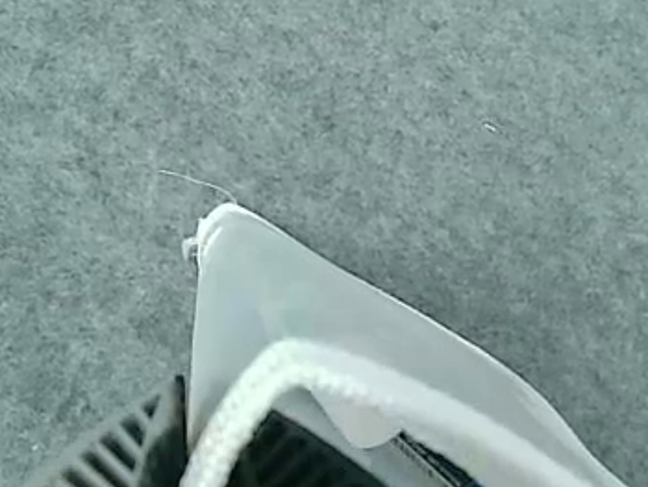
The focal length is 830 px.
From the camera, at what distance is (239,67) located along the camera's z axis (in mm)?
314

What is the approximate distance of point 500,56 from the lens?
0.345m

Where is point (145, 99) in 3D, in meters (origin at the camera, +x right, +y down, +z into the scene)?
(-0.063, -0.051, 0.299)

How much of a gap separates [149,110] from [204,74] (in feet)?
0.084

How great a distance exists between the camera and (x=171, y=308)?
0.274 m

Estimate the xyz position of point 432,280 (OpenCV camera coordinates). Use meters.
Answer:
(0.040, 0.014, 0.310)

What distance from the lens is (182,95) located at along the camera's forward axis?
0.995 feet

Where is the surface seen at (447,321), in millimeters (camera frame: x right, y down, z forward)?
(45, 29, 306)

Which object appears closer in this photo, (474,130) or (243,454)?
(243,454)

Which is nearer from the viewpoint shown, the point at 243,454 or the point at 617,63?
the point at 243,454

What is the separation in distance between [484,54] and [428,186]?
6.2cm

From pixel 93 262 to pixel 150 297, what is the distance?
22mm

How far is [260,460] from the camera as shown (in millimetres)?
108

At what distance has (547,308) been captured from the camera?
31.9 cm

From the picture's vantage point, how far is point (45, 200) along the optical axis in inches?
10.93

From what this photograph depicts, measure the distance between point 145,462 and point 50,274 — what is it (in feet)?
0.578

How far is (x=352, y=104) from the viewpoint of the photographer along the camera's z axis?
325 millimetres

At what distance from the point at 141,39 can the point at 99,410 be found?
5.31 inches

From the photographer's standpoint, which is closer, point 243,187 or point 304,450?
point 304,450

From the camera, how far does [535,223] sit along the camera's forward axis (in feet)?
1.075

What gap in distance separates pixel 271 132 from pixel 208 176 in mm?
31
